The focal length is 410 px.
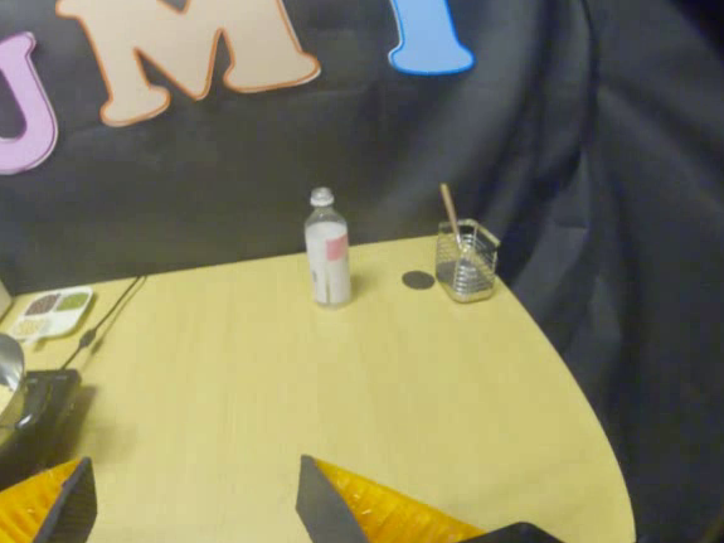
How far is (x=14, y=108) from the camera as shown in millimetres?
460

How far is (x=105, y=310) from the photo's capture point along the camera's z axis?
2.002 ft

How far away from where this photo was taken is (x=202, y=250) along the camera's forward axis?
2.363ft

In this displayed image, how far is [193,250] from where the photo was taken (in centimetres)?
71.5

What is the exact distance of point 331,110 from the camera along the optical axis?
0.64 m

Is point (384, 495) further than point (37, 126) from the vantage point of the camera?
No

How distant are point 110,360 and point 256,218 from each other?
0.39 meters

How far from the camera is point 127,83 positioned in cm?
51.5

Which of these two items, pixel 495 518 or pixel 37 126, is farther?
pixel 37 126

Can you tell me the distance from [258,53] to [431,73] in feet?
0.97

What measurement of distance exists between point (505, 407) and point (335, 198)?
486 millimetres

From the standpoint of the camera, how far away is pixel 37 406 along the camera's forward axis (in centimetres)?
31.4

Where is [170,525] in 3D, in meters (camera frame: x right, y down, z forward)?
(-0.160, 0.286, 0.288)

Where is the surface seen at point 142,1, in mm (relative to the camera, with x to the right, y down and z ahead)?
(-279, -510, 445)

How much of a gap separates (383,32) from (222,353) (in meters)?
0.64

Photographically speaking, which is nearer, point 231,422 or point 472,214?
point 231,422

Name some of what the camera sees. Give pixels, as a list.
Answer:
- cord (88, 340)

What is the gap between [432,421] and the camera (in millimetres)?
437
